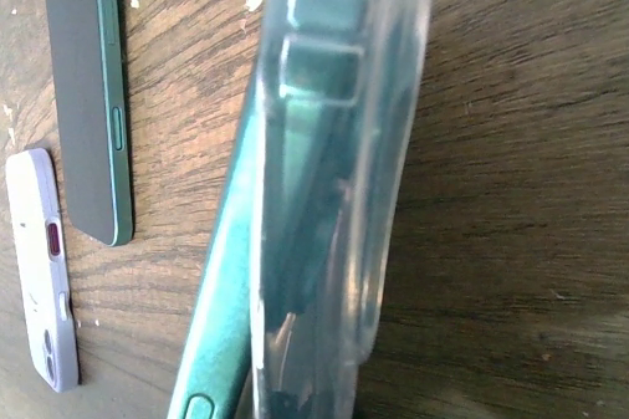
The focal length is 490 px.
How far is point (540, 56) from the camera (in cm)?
8.0
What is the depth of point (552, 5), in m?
0.077
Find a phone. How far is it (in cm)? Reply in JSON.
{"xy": [36, 221], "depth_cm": 29.1}
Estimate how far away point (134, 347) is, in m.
0.229
